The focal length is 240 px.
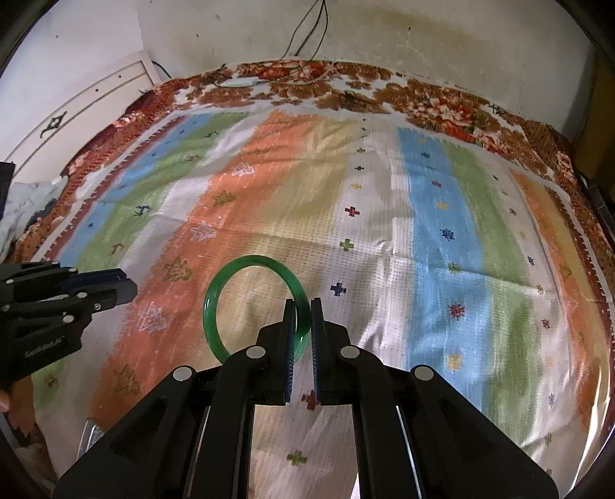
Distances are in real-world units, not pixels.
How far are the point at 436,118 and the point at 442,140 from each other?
138 mm

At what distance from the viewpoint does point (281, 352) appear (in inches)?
3.11

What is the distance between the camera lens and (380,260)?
263 mm

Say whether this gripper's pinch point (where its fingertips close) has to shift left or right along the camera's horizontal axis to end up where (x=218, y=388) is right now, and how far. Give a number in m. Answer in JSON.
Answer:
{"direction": "left", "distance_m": 0.027}

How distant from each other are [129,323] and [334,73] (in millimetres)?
904

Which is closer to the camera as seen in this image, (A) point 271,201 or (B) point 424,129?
(A) point 271,201

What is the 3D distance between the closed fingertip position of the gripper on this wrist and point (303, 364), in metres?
0.097

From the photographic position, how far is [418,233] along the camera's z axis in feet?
0.935

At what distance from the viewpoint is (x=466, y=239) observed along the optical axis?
28.4cm

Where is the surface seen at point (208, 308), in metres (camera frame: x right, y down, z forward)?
(-0.056, 0.033, 0.125)

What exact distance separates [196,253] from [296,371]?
0.611 feet

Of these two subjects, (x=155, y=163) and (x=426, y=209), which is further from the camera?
(x=155, y=163)

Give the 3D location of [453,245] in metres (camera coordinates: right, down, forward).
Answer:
(0.200, -0.009, 0.277)

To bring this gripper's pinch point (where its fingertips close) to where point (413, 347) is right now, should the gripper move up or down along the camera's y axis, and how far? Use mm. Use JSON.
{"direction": "down", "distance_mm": 59}

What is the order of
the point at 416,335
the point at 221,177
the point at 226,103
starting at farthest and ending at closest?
the point at 226,103
the point at 221,177
the point at 416,335

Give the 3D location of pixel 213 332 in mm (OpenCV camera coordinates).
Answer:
(-52, 46, 120)

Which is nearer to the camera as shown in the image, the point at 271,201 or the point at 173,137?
the point at 271,201

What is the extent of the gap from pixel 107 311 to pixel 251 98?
2.283ft

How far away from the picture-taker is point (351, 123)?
0.487m

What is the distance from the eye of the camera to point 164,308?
0.228m

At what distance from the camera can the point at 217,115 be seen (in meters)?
0.547

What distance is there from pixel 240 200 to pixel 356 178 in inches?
7.20

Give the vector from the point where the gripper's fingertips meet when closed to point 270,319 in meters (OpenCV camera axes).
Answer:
(-0.037, 0.031, 0.098)

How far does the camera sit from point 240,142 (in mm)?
438

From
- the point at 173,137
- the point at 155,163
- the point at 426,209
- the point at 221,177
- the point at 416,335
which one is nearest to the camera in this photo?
the point at 416,335

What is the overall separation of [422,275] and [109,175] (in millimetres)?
678

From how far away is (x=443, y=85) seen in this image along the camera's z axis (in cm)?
60.7
